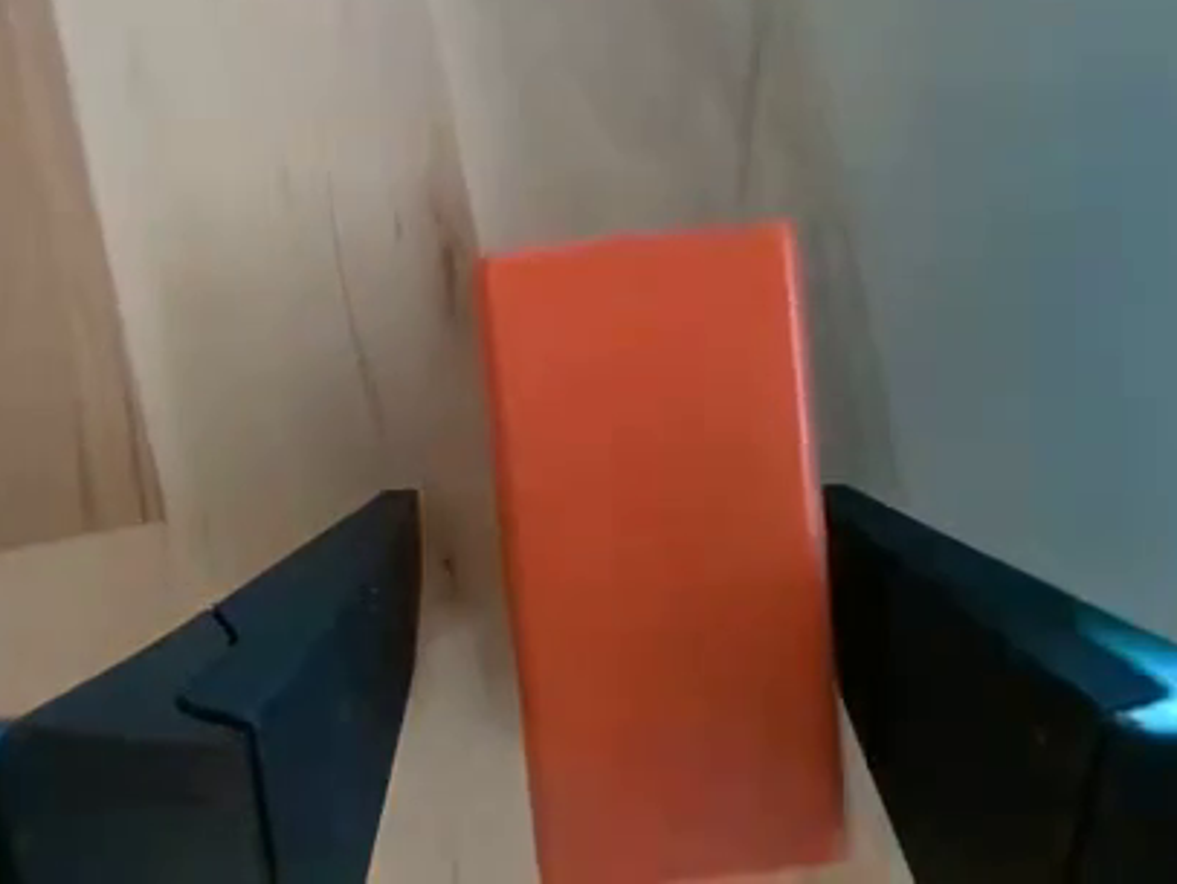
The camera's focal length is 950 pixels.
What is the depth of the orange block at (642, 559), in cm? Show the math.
True size ≈ 2.8 cm
Edges: (509, 574), (824, 540)
Size in the image = √((824 - 509)² + (574 - 540)²) = 317 px
Depth = focal length · true size / size in the image = 950 · 2.8 / 317 = 8.4 cm
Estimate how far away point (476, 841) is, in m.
0.117
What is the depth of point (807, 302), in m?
0.111
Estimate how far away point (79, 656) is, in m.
0.115
